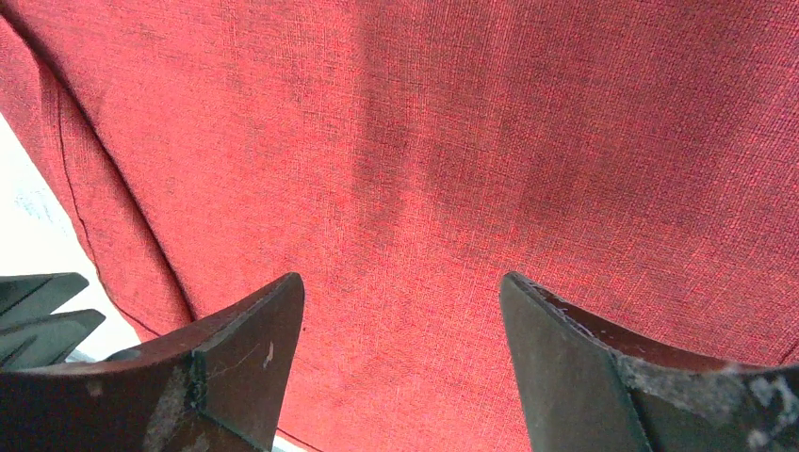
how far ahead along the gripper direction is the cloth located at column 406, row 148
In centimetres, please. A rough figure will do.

5 centimetres

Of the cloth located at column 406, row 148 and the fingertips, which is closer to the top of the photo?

the cloth located at column 406, row 148

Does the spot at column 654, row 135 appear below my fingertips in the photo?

no

